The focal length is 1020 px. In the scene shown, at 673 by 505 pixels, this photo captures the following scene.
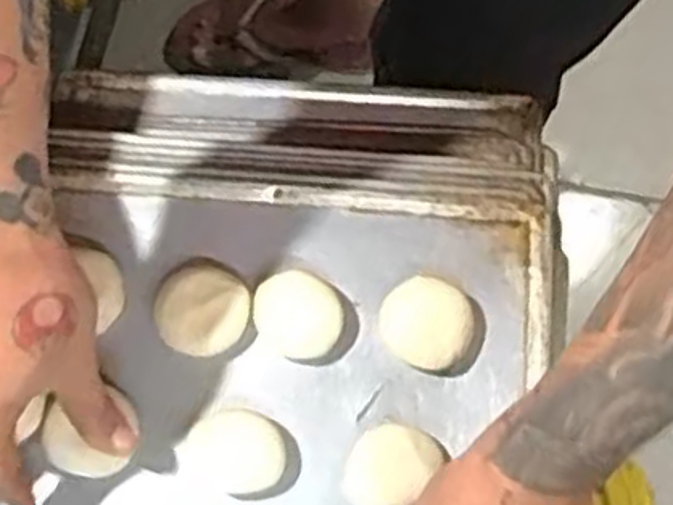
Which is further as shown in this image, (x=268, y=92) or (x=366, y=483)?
(x=268, y=92)

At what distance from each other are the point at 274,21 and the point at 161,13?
174 millimetres

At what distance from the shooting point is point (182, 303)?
1.836ft

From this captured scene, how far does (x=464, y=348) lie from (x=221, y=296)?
0.451 ft

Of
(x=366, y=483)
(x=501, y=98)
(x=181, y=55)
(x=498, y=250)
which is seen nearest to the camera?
(x=366, y=483)

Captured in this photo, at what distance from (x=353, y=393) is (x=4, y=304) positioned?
206 mm

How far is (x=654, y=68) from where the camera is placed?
4.408ft

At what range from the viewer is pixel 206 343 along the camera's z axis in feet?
1.83

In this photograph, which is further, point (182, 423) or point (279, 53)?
point (279, 53)

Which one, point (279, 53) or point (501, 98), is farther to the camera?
point (279, 53)

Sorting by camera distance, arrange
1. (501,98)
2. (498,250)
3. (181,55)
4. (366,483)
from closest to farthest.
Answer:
(366,483), (498,250), (501,98), (181,55)

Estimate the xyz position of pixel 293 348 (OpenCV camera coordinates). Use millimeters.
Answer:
(-24, 54, 569)

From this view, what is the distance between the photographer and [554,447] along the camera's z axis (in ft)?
1.34

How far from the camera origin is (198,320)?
0.56 meters

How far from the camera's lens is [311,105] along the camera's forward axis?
0.70 meters

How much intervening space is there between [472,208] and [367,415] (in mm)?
135

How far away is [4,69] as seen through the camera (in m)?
0.41

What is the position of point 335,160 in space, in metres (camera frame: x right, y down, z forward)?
(-0.001, -0.057, 0.635)

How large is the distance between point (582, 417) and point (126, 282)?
284 millimetres

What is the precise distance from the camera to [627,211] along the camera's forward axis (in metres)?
1.29

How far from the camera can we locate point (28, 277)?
1.461 ft

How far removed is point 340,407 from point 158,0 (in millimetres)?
938

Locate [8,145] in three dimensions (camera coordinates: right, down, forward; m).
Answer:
(-0.134, -0.044, 0.417)
